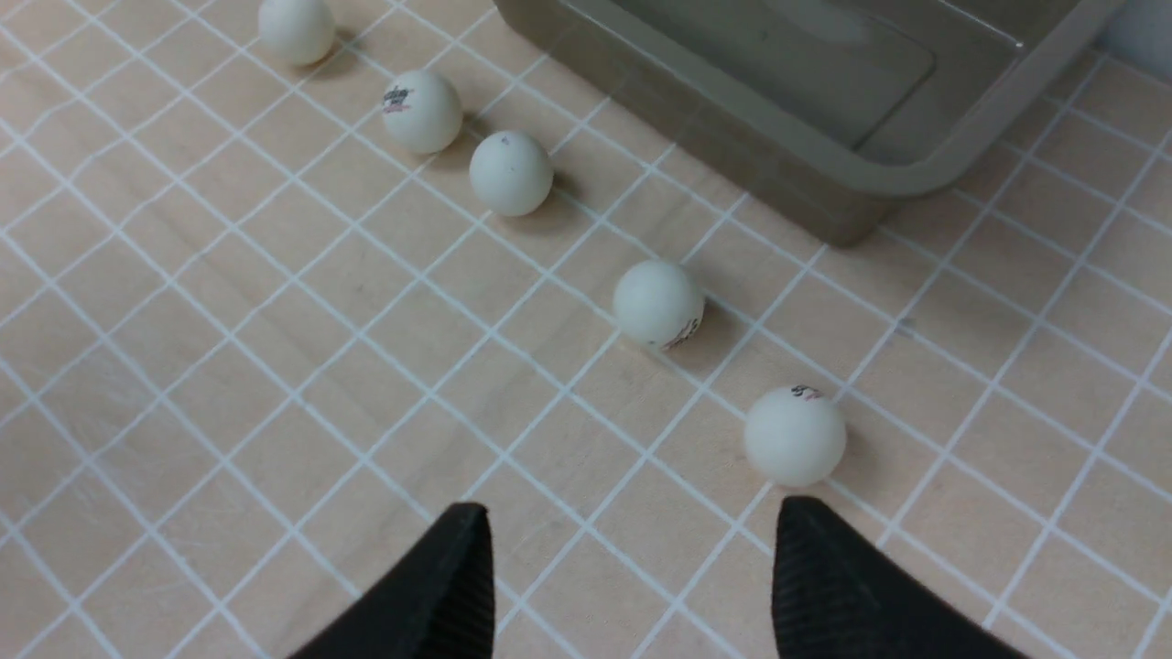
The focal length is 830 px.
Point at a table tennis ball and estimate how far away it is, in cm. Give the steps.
Position in the image: (795, 426)
Opposite edges: (744, 436), (845, 436)
Size in the image = 845 - 744 = 101 px
Actual size ~ 3.8 cm
Distance = focal length * actual size / size in the image = 830 * 3.8 / 101 = 31.2 cm
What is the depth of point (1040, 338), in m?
0.370
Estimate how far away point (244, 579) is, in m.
0.344
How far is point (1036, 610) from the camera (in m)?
0.320
